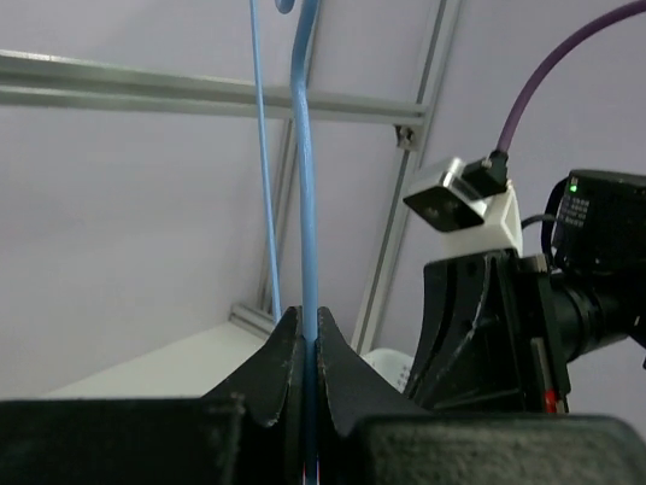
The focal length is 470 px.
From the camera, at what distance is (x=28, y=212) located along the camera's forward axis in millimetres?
601

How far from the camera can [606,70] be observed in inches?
24.58

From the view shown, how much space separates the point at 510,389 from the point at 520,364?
0.047ft

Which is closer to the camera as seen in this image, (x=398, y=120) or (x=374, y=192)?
(x=398, y=120)

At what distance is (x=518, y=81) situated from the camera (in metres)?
0.68

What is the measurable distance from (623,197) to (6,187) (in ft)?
2.10

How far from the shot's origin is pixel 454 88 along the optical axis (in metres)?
0.73

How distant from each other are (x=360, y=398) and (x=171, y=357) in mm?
852

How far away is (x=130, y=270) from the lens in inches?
30.16

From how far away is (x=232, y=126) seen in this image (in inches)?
33.35

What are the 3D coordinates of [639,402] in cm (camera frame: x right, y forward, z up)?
(46.7, 69.8, -23.6)

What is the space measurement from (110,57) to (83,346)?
44.3 centimetres

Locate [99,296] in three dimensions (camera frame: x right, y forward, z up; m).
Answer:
(-0.355, 0.730, -0.085)

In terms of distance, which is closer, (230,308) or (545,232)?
(545,232)

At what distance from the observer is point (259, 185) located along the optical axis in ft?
3.15

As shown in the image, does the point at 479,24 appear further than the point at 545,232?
Yes

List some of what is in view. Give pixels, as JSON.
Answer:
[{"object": "wire", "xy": [301, 150]}]

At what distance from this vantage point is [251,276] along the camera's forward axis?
40.97 inches
